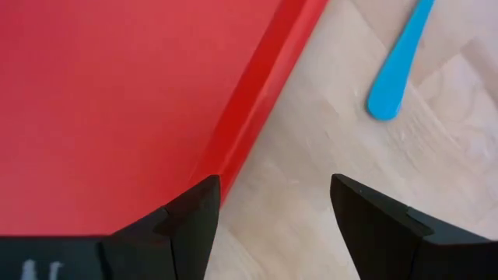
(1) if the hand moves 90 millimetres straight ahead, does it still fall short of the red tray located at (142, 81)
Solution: No
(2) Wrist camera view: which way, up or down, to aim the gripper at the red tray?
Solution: Up
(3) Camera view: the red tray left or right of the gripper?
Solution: Left
